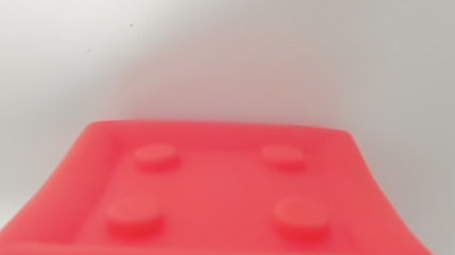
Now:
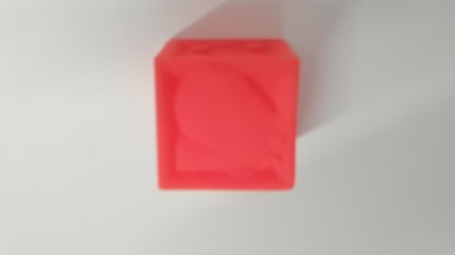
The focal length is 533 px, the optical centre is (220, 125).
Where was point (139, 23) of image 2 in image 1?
[21, 91]
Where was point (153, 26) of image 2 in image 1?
[53, 97]
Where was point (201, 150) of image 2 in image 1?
out of view
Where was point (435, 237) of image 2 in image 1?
out of view
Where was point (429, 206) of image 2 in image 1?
out of view
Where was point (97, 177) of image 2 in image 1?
out of view
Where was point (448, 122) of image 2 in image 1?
out of view
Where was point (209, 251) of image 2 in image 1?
out of view
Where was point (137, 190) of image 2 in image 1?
out of view
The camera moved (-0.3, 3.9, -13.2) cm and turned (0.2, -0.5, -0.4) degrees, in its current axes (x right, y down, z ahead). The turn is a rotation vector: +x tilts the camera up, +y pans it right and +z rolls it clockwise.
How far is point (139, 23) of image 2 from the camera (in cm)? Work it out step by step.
Same point in image 1: (21, 91)
Lens distortion: small
With the camera's turn undone = (21, 91) rotated by (-0.2, 0.5, 0.4) degrees = (27, 92)
Disparity in x = 27 - 139 = -112 px
Pixels from centre = 27 - 220 = -193 px
Depth = (focal length * move right - pixels from centre * move ahead) / disparity = (533 * (-0.3) - (-193) * (-13.2)) / (-112) = (-159.9 - 2547.6) / (-112) = -2707.5 / (-112) = 24.2 cm
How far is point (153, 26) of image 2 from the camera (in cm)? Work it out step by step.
Same point in image 1: (53, 97)
Lens distortion: small
With the camera's turn undone = (53, 97) rotated by (-0.2, 0.5, 0.4) degrees = (58, 98)
Disparity in x = 58 - 153 = -95 px
Pixels from centre = 58 - 220 = -162 px
Depth = (focal length * move right - pixels from centre * move ahead) / disparity = (533 * (-0.3) - (-162) * (-13.2)) / (-95) = (-159.9 - 2138.4) / (-95) = -2298.3 / (-95) = 24.2 cm
